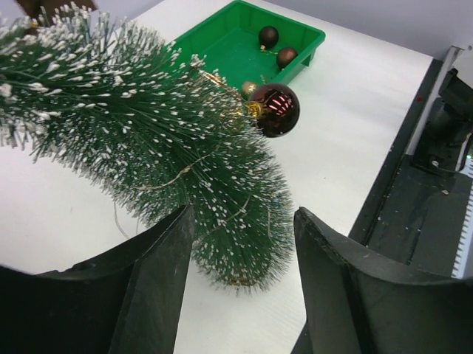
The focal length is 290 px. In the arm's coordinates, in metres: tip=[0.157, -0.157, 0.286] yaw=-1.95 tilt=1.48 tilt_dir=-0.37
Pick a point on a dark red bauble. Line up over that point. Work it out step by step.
Dark red bauble: at (278, 101)
Where the gripper would land: (246, 311)
Gap right in the picture ~ 0.022 m
Gap up in the picture ~ 0.077 m
Picture right, in the arm's axes = (cos(yaw), sin(yaw)) = (cos(-1.95), sin(-1.95)) = (-0.370, -0.929)
Picture up, in the arm's axes = (-sin(yaw), cos(yaw)) = (0.929, -0.370)
Move = gap right * picture right + gap up * picture up = 0.022 * (-0.370, -0.929) + 0.077 * (0.929, -0.370) = (0.063, -0.049) m
New position = tip + move = (0.157, -0.157) + (0.063, -0.049) = (0.220, -0.206) m
Distance to move = sqrt(0.063**2 + (-0.049)**2) = 0.080 m
Lined up already (within 0.02 m)? 0.080 >= 0.02, so no
